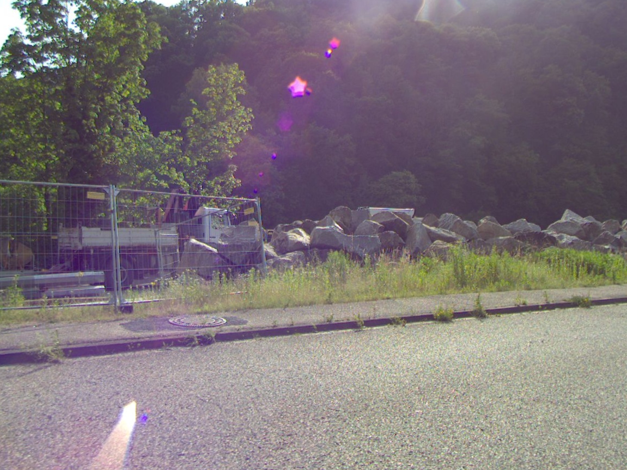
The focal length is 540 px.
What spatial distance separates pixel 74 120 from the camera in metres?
25.9

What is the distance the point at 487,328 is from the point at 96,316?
216 inches

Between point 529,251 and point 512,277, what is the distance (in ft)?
11.2

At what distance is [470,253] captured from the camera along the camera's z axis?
14.4 m

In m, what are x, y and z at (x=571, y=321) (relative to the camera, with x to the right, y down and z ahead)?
(3.92, 1.28, 9.00)

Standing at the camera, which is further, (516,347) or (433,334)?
(433,334)

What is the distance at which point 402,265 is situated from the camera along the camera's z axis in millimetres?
12396

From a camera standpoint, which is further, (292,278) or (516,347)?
(292,278)

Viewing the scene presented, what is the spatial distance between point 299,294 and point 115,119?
62.4ft

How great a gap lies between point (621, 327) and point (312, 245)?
7.04m

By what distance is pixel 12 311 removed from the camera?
705 cm

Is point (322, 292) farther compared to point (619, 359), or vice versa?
point (322, 292)

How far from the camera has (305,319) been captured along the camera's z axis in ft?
24.9

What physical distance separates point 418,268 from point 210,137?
18878 millimetres

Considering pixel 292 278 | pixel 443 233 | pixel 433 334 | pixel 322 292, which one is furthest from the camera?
pixel 443 233

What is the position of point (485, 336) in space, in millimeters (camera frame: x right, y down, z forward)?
(2223, 1278, 7516)

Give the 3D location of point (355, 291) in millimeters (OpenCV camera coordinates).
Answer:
(764, 1041, 10519)

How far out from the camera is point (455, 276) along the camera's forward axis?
1304 centimetres

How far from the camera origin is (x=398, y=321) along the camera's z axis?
8.16m

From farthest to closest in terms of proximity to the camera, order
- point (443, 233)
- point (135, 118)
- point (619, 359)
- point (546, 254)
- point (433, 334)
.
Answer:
1. point (135, 118)
2. point (443, 233)
3. point (546, 254)
4. point (433, 334)
5. point (619, 359)

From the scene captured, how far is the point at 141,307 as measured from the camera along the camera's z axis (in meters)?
8.12

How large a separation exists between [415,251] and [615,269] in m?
5.50

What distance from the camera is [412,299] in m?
9.98
